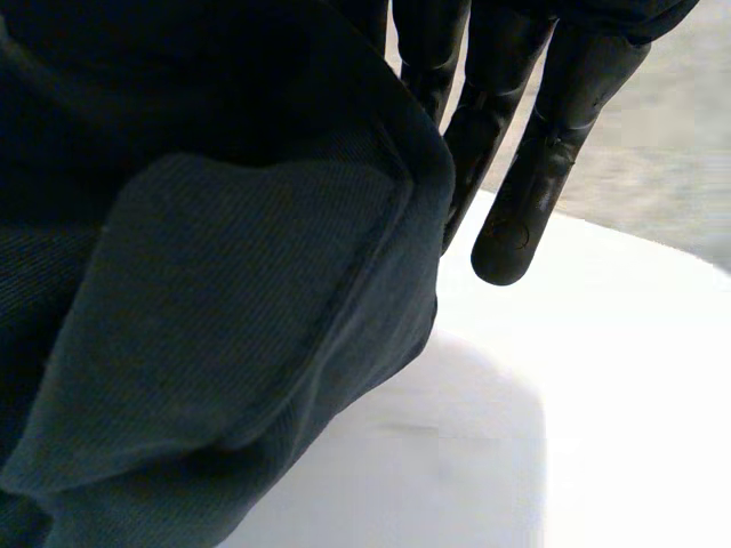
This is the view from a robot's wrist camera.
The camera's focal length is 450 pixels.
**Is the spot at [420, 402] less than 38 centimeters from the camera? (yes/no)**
Yes.

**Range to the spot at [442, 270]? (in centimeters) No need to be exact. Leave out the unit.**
27

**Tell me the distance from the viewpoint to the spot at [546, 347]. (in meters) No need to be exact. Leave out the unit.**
0.22

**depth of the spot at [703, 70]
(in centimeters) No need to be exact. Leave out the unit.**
40

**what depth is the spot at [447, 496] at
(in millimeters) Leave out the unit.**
134

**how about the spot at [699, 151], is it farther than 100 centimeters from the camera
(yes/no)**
No.

